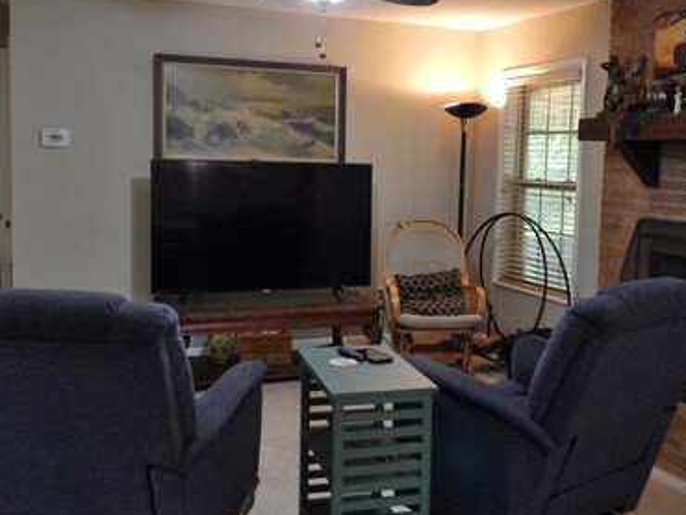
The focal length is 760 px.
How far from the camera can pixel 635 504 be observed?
2.80 metres

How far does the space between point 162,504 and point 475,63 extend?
4331 mm

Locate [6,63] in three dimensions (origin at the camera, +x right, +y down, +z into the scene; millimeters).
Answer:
(-2225, -1287, 5059)

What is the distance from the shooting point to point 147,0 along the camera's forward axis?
15.5ft

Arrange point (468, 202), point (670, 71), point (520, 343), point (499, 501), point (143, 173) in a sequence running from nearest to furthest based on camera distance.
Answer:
1. point (499, 501)
2. point (520, 343)
3. point (670, 71)
4. point (143, 173)
5. point (468, 202)

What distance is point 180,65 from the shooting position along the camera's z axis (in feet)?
15.9

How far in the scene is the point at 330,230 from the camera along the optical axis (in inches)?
195

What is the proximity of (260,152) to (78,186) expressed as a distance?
3.80 feet

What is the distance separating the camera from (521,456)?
2367mm

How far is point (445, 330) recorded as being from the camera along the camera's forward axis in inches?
186

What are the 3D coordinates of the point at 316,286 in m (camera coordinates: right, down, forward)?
(-0.17, 0.18, 4.96)

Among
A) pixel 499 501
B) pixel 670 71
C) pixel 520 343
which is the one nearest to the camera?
pixel 499 501

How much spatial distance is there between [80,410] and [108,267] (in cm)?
296

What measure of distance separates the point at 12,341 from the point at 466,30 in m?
4.38

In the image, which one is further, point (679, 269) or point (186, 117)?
point (186, 117)

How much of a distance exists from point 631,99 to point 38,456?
11.0ft

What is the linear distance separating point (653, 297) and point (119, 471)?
5.35ft

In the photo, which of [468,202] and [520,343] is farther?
[468,202]

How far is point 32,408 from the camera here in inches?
79.0

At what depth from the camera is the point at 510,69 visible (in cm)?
519

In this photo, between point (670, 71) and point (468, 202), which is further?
point (468, 202)

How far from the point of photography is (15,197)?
4588 mm

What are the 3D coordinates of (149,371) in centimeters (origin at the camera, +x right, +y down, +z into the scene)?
(-48, 28, 192)
